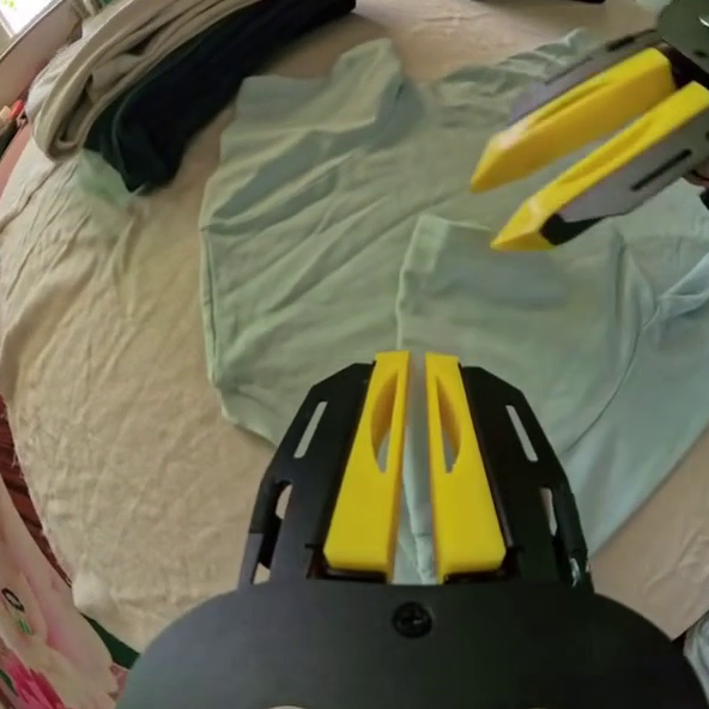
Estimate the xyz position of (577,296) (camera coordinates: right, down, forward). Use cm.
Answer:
(14.4, -3.9, 18.6)

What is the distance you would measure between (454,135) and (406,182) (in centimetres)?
6.6

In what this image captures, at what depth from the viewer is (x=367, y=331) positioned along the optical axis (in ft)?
0.656

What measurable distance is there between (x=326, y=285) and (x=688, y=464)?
281 millimetres

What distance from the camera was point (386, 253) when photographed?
211 mm

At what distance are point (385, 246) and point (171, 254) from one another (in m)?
0.166

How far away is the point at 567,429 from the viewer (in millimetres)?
165

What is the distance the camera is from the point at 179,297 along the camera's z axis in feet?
0.757

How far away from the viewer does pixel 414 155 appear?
0.231 metres

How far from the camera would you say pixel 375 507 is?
6.9 centimetres

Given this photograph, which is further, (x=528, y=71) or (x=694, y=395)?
(x=528, y=71)

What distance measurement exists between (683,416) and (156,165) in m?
0.448

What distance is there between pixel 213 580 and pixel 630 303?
1.114 ft

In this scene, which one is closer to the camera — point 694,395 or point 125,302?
point 694,395

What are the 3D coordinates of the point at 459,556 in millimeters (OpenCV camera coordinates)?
(20, 41, 58)

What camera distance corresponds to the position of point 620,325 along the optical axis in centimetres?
17.5

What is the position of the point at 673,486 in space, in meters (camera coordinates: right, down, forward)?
(0.213, 0.093, 0.149)

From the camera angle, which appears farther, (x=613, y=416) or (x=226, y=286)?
(x=226, y=286)

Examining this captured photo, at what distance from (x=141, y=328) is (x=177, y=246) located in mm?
68

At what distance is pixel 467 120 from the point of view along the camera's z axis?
0.234 meters

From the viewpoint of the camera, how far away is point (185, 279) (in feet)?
0.765
